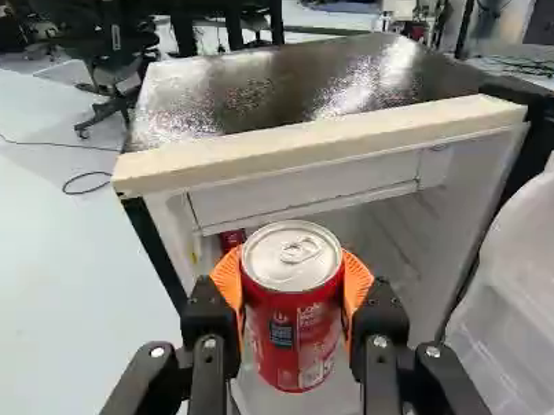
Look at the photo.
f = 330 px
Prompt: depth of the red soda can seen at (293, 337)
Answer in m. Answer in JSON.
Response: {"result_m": 0.16}

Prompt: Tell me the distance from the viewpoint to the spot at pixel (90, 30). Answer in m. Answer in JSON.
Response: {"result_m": 1.87}

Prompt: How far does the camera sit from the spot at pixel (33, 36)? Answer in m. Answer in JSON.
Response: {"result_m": 4.73}

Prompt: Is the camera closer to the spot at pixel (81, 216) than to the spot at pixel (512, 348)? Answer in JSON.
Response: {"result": false}

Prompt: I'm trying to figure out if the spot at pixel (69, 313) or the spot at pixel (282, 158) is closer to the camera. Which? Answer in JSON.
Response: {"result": "spot at pixel (282, 158)"}

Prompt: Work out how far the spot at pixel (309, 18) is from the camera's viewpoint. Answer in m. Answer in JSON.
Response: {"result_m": 4.74}

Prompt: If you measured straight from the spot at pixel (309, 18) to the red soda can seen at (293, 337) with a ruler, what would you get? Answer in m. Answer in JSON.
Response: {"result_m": 5.38}

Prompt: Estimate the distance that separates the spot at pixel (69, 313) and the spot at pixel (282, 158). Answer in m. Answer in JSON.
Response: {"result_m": 1.19}

